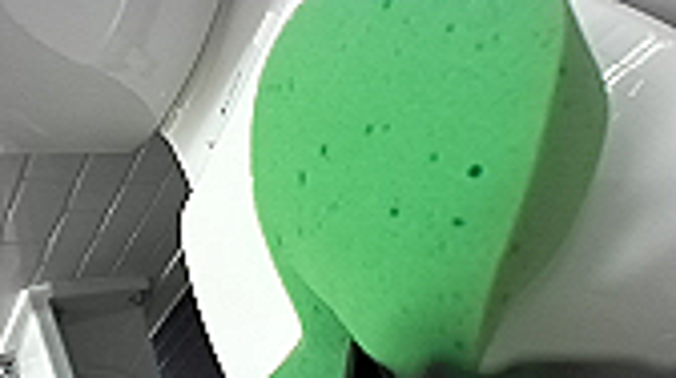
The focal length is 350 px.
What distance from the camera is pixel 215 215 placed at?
1.012ft

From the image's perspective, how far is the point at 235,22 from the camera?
1.194 ft

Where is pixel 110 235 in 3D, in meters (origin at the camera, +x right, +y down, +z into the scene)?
(-0.493, 0.098, 0.792)

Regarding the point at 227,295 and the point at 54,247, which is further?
the point at 54,247

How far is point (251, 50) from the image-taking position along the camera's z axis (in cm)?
35.6

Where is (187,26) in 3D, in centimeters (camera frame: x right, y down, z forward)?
(-14.3, -16.8, 35.4)

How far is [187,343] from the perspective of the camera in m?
1.13

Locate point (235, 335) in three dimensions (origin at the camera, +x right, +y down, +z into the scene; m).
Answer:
(-0.074, 0.114, 0.277)

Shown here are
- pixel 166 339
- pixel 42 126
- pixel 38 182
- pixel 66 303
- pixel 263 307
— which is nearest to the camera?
pixel 263 307

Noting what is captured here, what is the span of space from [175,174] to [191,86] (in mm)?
430

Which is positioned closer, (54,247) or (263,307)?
(263,307)

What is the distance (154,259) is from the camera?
96.9 cm

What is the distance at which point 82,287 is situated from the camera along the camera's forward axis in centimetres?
83.2

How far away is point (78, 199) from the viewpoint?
66.9 centimetres

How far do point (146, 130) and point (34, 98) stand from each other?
11.4 cm

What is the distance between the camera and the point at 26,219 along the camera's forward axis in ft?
2.06

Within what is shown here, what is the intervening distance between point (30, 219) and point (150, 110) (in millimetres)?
437

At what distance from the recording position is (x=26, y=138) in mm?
354

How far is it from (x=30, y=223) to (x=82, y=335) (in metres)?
0.40

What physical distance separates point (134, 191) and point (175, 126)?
39.4cm

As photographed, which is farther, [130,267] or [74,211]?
[130,267]

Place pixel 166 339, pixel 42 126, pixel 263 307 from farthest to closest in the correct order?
pixel 166 339 > pixel 42 126 > pixel 263 307

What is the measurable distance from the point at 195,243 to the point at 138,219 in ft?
1.89
